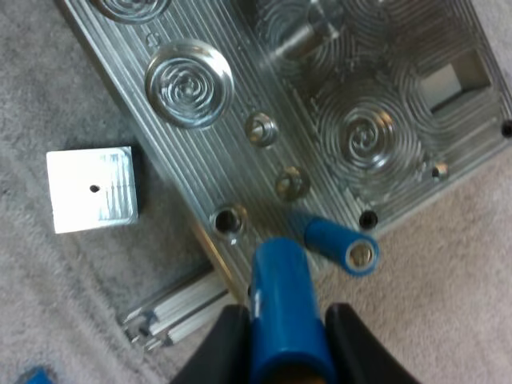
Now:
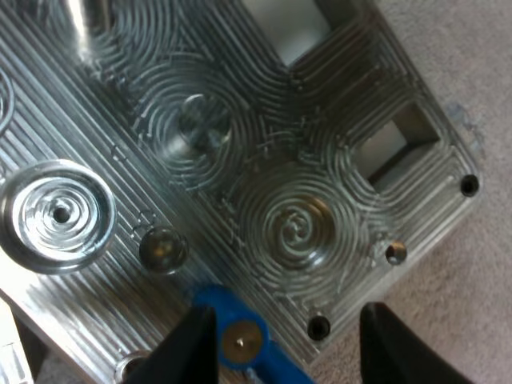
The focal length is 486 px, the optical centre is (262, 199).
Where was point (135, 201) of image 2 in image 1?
[248, 86]
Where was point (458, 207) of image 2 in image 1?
[496, 145]
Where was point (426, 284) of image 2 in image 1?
[453, 223]
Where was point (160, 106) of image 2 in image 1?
[279, 13]
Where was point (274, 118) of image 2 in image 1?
[362, 40]
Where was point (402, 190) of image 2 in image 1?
[454, 121]
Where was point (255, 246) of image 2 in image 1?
[331, 141]
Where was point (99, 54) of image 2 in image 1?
out of view
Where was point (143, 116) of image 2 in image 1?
[265, 19]
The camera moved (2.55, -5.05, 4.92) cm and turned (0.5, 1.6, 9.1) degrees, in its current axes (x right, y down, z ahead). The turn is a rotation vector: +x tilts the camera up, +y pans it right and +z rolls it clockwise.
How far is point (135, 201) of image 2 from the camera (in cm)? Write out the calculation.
Match in image 1: (248, 86)
Lens distortion: small
Corrected for the turn = (248, 86) rotated by (-0.5, -1.6, -9.1) degrees = (217, 95)
Disparity in y = 95 − 201 = -106 px
Pixels from centre = 95 − 199 = -104 px
Depth = (focal length × move down − pixels from centre × move ahead) ÷ disparity = (486 × (-5.05) − (-104) × 4.92) ÷ (-106) = (-2454.3 − (-511.68)) ÷ (-106) = -1942.62 ÷ (-106) = 18.3 cm
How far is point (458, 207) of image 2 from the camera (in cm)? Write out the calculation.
Match in image 1: (496, 145)
Lens distortion: small
Corrected for the turn = (496, 145) rotated by (-0.5, -1.6, -9.1) degrees = (468, 115)
Disparity in y = 115 − 207 = -92 px
Pixels from centre = 115 − 199 = -84 px
Depth = (focal length × move down − pixels from centre × move ahead) ÷ disparity = (486 × (-5.05) − (-84) × 4.92) ÷ (-92) = (-2454.3 − (-413.28)) ÷ (-92) = -2041.02 ÷ (-92) = 22.2 cm
